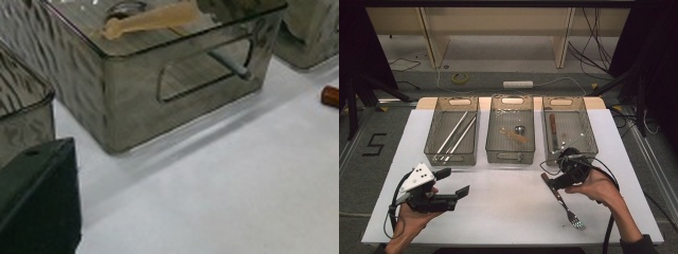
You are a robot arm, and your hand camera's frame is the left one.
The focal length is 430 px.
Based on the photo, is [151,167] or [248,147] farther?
[248,147]

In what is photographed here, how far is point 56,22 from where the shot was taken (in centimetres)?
27.3

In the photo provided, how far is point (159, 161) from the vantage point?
0.286 metres

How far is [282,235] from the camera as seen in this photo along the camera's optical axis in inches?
9.73

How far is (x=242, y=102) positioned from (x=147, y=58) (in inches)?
4.70

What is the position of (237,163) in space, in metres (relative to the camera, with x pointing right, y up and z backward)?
(0.046, -0.025, -0.289)

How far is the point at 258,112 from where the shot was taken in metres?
0.332

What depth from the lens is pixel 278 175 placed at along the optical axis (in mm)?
283

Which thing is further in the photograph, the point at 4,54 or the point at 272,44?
the point at 272,44

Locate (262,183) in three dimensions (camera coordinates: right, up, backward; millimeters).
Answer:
(61, -37, -277)

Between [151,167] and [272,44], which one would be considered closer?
[151,167]

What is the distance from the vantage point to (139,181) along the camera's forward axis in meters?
0.271

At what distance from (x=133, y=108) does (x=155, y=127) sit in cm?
3.0

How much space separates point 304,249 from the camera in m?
0.241

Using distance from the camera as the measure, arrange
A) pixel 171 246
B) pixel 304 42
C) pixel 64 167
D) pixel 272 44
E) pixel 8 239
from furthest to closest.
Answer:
pixel 304 42 > pixel 272 44 > pixel 171 246 > pixel 64 167 > pixel 8 239

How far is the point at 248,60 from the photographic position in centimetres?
31.4

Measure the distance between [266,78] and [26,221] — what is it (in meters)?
0.318

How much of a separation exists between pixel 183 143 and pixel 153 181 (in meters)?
0.041

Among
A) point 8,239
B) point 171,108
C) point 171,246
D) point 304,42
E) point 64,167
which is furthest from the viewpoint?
point 304,42

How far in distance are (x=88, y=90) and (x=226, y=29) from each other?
96 mm

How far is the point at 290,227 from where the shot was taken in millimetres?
252

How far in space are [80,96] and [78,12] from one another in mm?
167

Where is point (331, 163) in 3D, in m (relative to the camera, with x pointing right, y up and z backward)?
(0.115, -0.026, -0.295)
